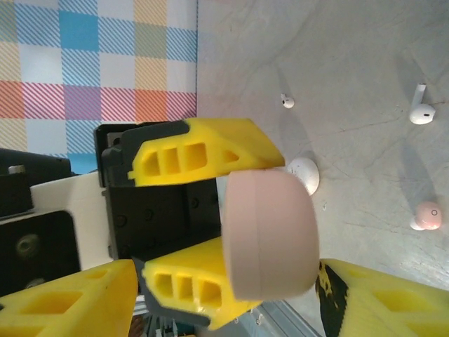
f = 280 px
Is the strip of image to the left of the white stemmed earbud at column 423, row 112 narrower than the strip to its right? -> No.
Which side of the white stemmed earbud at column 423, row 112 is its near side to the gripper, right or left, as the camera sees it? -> Left.
